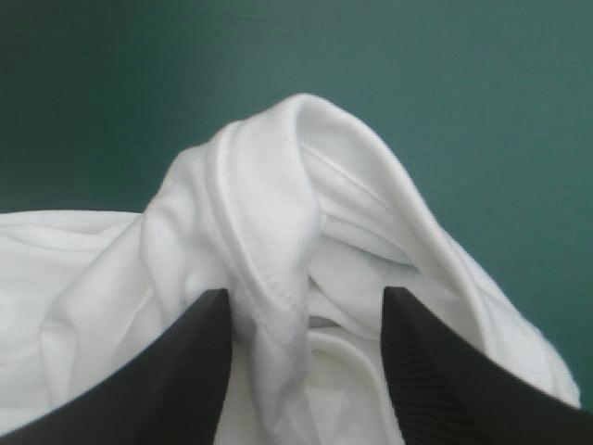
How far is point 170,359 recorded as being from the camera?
8.5cm

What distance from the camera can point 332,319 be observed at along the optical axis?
159 millimetres

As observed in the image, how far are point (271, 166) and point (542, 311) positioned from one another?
116mm

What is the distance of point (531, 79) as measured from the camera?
0.524ft

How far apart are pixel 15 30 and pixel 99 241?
8.3 cm

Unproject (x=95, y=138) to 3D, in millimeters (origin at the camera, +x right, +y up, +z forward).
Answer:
(-73, 23, 170)

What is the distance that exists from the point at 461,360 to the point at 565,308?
0.109 metres

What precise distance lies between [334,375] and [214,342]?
0.075 meters

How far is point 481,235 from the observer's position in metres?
0.166

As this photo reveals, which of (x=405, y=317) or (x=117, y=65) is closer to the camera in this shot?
(x=405, y=317)

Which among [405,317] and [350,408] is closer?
[405,317]

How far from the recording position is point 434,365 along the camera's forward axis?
0.266 feet

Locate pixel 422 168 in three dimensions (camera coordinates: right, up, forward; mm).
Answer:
(46, 12, 165)

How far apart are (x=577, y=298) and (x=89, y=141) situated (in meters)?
0.187

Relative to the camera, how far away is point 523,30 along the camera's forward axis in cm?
15.8

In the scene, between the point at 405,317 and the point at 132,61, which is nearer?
the point at 405,317

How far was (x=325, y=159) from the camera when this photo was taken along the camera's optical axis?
0.142m

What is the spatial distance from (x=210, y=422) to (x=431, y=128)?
11.8 centimetres

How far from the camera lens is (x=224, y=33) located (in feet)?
0.536

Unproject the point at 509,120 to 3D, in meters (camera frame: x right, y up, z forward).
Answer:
(0.075, 0.028, 0.162)

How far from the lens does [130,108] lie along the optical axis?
0.168 metres
